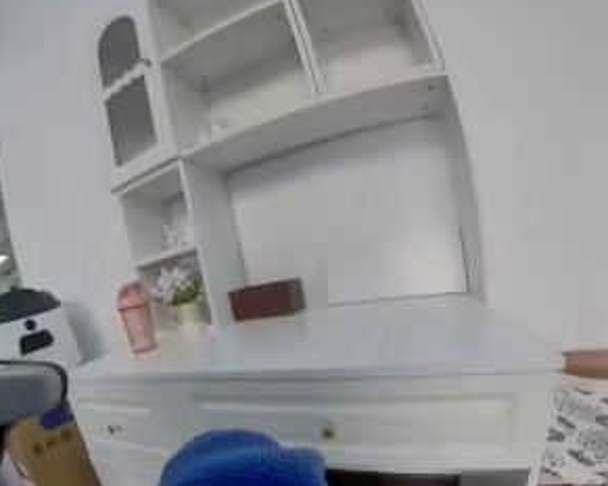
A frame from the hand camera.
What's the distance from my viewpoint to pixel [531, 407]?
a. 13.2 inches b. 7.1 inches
a.
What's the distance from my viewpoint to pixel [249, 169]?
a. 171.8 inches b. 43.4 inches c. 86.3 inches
b.
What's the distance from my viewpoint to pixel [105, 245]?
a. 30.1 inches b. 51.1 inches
b.
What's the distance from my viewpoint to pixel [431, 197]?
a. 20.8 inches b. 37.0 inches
b.
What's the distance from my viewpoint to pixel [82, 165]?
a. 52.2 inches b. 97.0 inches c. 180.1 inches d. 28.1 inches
a.
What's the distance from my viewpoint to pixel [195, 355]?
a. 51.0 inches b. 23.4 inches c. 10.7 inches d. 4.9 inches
b.
